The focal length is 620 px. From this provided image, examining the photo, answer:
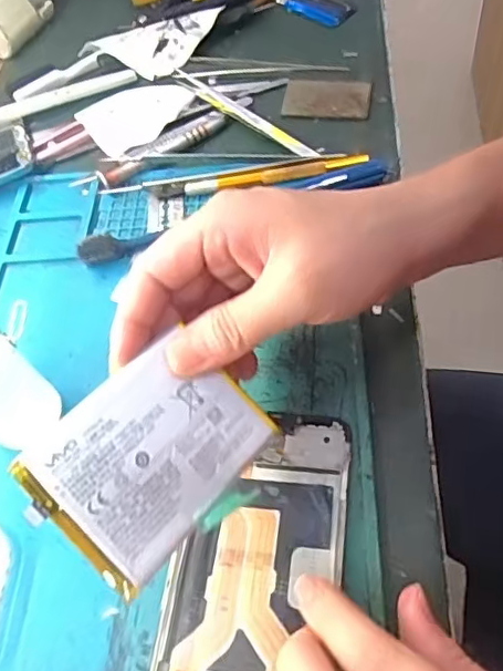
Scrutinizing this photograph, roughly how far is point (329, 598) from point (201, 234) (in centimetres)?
14.7

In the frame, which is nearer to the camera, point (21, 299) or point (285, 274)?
point (285, 274)

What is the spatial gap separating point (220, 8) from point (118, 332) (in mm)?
320

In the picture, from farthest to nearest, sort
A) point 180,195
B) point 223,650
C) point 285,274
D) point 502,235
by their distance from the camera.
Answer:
point 180,195, point 502,235, point 223,650, point 285,274

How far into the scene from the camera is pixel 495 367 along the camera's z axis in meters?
1.179

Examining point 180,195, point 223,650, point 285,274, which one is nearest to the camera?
point 285,274

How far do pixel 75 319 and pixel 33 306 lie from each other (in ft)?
0.090

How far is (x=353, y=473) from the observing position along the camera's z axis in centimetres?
29.0

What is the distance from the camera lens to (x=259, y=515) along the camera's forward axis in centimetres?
28.8

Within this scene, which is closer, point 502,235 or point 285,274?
point 285,274

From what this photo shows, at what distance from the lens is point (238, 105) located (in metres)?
0.414

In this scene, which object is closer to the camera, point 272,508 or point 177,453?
point 177,453

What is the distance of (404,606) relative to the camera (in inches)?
9.88

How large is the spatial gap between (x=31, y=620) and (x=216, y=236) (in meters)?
0.178

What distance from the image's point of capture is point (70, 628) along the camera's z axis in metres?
0.282

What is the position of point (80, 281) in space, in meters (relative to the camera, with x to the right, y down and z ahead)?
(-0.099, -0.033, 0.370)

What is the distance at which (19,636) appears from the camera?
28.4 cm

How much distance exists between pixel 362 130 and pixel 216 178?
0.338ft

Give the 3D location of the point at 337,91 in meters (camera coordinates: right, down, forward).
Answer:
(0.061, -0.171, 0.416)

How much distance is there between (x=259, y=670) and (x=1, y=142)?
1.183 ft

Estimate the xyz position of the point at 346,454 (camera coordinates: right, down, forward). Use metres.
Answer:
(0.044, 0.053, 0.292)

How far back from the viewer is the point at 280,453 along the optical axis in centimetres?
29.8

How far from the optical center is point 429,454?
0.296 metres
